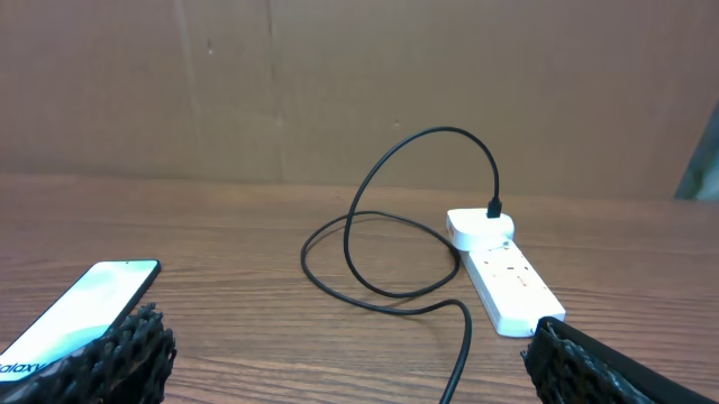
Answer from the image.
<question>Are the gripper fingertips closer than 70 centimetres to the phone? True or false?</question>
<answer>True</answer>
